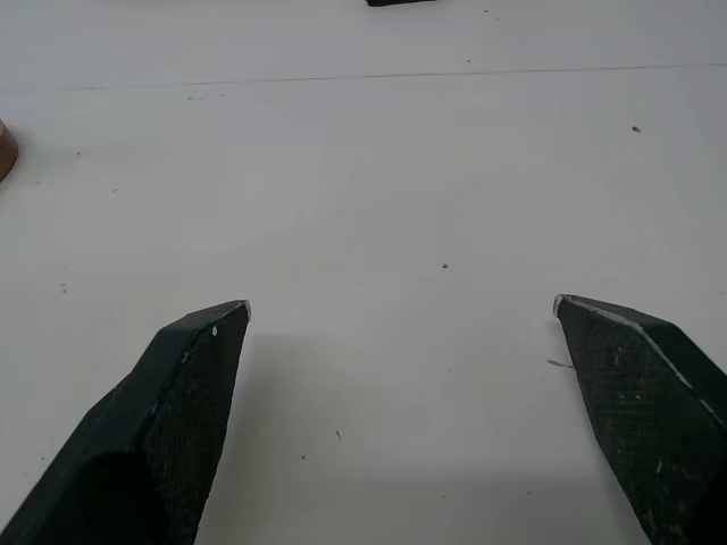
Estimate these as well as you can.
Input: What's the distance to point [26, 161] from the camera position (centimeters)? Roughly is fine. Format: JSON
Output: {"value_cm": 19}
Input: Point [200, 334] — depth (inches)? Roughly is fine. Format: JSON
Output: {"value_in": 3}
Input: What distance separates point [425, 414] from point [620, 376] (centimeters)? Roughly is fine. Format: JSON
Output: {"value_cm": 4}
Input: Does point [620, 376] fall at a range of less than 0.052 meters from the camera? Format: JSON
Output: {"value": false}
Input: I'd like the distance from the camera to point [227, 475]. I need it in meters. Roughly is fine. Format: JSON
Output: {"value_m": 0.10}
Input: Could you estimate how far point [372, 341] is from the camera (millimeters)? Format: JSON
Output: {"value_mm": 115}
